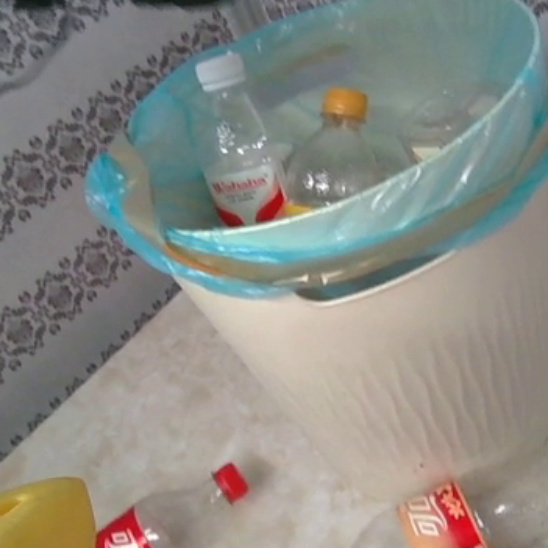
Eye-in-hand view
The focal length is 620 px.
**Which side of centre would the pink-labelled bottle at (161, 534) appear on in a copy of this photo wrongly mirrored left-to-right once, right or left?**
right

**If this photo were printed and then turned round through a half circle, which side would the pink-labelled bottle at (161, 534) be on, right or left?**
right

